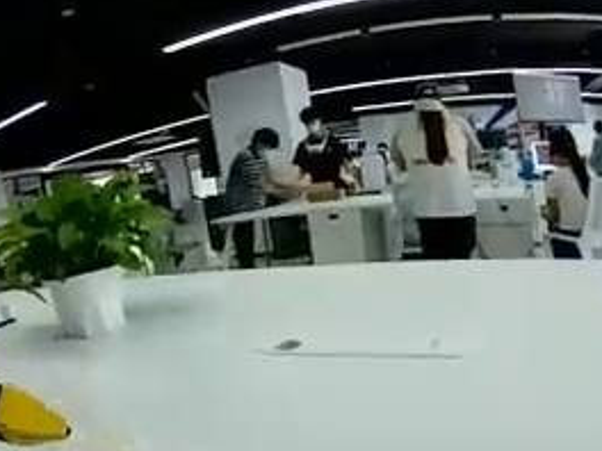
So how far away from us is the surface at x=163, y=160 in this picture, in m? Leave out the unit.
5.788
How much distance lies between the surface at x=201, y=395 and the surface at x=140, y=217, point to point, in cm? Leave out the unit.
47.8
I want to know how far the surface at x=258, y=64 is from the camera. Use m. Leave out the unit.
5.466
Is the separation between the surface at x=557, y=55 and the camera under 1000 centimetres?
yep
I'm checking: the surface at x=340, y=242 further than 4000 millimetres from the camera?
nope
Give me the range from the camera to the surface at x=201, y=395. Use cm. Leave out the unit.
54.7
